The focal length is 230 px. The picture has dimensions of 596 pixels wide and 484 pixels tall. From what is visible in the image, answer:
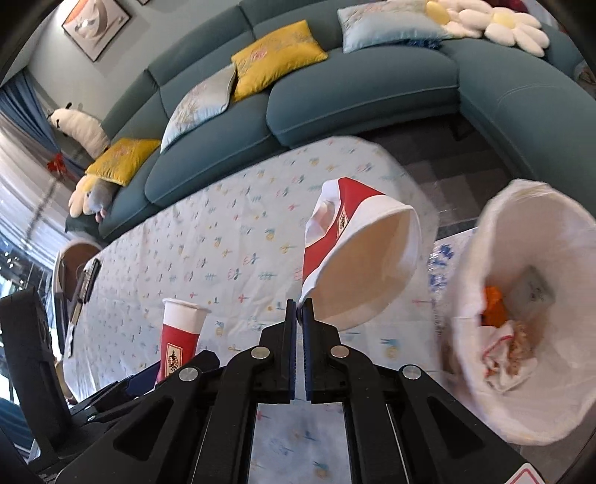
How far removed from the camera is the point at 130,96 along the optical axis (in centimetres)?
100.2

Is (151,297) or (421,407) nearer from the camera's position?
(421,407)

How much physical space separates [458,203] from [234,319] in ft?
2.52

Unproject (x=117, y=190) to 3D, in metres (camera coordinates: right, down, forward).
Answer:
(-1.124, -0.371, 1.060)

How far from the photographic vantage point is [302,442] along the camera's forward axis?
158mm

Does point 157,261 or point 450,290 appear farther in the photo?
point 157,261

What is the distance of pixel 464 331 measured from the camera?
129mm

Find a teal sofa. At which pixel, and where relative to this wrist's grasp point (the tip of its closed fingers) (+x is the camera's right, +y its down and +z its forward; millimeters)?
[335, 97], offset (112, -513, 471)

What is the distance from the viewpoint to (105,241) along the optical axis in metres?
1.19

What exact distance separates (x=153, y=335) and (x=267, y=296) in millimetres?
230

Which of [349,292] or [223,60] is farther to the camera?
[223,60]

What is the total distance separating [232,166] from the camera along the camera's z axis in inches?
31.85

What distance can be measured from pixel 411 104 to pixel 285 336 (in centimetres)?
81.3

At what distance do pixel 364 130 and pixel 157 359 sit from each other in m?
0.87

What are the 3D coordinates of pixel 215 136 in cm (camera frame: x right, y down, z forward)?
(-31.5, -42.8, 75.0)

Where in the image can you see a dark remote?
(89, 283)

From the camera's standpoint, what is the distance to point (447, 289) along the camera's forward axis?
18.8cm

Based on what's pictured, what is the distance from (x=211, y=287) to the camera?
0.30m

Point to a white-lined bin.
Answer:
[551,231]

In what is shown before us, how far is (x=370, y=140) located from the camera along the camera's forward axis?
93.2 cm
